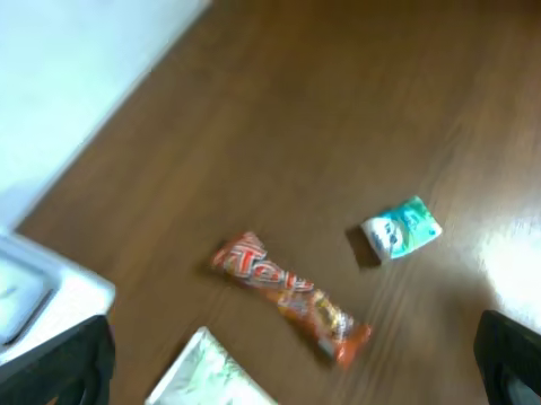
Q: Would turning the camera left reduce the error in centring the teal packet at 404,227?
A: no
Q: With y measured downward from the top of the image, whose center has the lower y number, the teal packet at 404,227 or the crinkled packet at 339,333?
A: the teal packet
